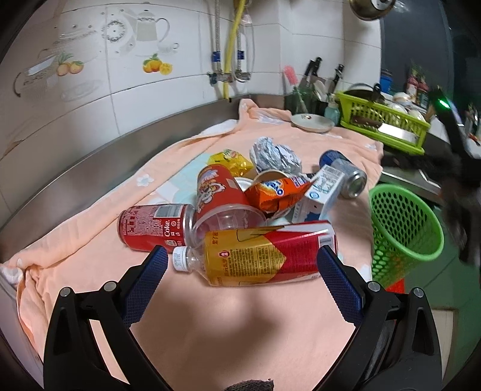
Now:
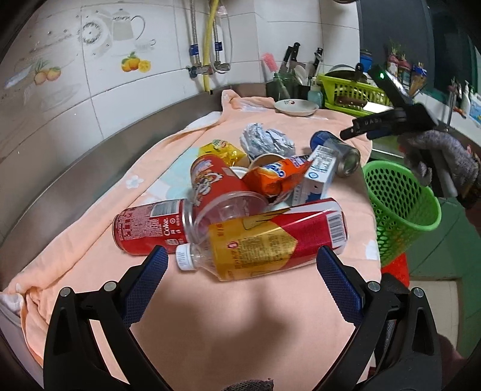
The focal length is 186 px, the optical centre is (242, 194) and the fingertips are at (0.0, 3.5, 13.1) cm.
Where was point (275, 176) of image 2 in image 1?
[273, 194]
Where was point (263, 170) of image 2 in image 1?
[263, 187]
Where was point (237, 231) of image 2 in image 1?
[231, 241]
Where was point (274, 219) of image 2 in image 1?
[267, 234]
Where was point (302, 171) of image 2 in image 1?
[302, 191]
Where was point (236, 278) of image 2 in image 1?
[224, 285]
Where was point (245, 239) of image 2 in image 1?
[236, 250]
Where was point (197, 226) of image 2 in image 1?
[196, 231]
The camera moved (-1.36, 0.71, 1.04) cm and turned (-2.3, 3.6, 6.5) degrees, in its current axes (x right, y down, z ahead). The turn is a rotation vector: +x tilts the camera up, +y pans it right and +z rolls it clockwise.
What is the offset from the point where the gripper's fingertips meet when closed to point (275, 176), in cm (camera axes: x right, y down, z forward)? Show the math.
Same point in image 1: (273, 194)
Lens distortion: small
With the camera's turn undone = (273, 194) rotated by (2.3, -3.6, -6.5) degrees = (261, 184)
Parallax in x = 261 - 275 = -14 px
Pixels from centre = 261 - 242 = 19 px
Depth = (focal length · move right - pixels from centre · move ahead) / parallax = (186 · (-1.36) - 19 · 1.04) / (-14) = (-252.96 - 19.76) / (-14) = -272.72 / (-14) = 19.5 cm
Right of the camera = (x - centre x) · depth / focal length = (275 - 242) · 19.5 / 186 = 3.5 cm
Down from the camera = (y - centre y) · depth / focal length = (176 - 194) · 19.5 / 186 = -1.9 cm
Offset = (right, down, depth) - fingertips = (3.5, -1.9, 19.5) - (0.0, 3.5, 13.1) = (3.5, -5.4, 6.4) cm
Between the fingers? no
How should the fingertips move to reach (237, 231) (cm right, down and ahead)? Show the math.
Same point in image 1: (231, 241)
Lens distortion: small
With the camera's turn undone = (231, 241) rotated by (2.3, -3.6, -6.5) degrees = (224, 235)
Parallax in x = 224 - 237 = -13 px
Pixels from centre = 224 - 242 = -18 px
Depth = (focal length · move right - pixels from centre · move ahead) / parallax = (186 · (-1.36) - (-18) · 1.04) / (-13) = (-252.96 - (-18.72)) / (-13) = -234.24 / (-13) = 18.0 cm
Right of the camera = (x - centre x) · depth / focal length = (237 - 242) · 18.0 / 186 = -0.5 cm
Down from the camera = (y - centre y) · depth / focal length = (231 - 194) · 18.0 / 186 = 3.6 cm
Offset = (right, down, depth) - fingertips = (-0.5, 3.6, 18.0) - (0.0, 3.5, 13.1) = (-0.5, 0.1, 4.9) cm
Between the fingers? no
